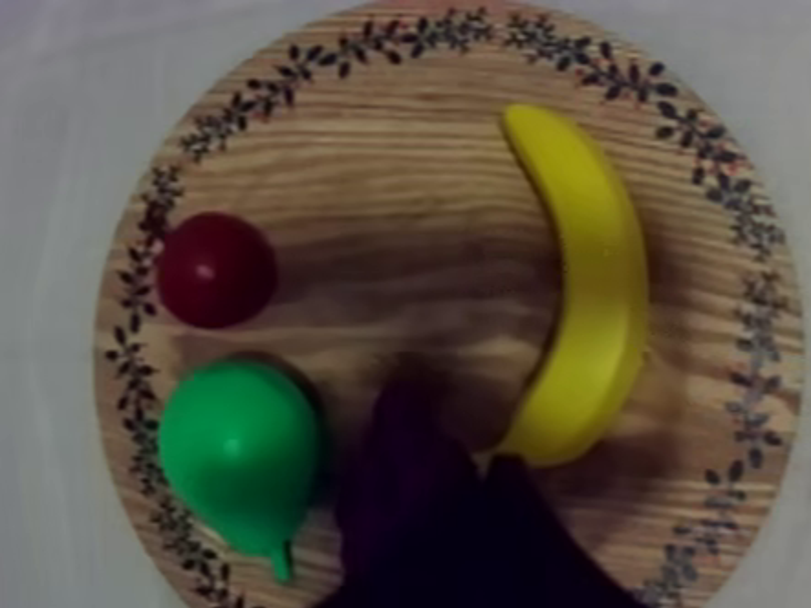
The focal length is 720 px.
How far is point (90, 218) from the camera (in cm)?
29.5
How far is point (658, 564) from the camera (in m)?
0.268
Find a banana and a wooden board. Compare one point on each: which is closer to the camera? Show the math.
Banana: pixel (579, 390), depth ~ 24.9 cm
Wooden board: pixel (339, 143), depth ~ 28.5 cm
Depths: 24.9 < 28.5
Answer: banana
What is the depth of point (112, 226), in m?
0.295
